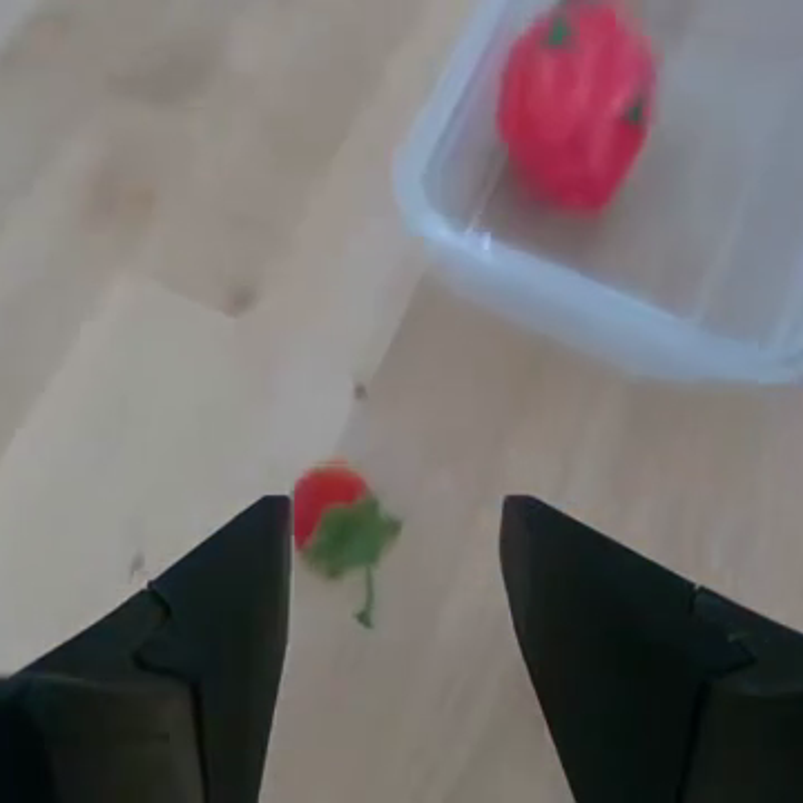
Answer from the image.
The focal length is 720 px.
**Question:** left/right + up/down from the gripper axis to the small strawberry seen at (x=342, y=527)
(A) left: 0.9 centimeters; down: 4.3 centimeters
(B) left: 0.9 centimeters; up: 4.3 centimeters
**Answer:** A

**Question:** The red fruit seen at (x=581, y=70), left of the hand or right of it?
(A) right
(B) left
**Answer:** A

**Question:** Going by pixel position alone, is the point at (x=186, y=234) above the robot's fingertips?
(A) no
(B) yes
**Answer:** B

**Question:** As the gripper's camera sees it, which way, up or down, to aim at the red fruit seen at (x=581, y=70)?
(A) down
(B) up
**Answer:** B

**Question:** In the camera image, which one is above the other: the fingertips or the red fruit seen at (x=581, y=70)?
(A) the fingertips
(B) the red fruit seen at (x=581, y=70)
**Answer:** B

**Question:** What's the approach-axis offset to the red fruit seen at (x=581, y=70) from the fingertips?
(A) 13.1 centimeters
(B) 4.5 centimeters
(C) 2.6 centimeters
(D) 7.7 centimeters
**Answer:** A

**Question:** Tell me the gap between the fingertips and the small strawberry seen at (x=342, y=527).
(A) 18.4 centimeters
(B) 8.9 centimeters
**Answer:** B

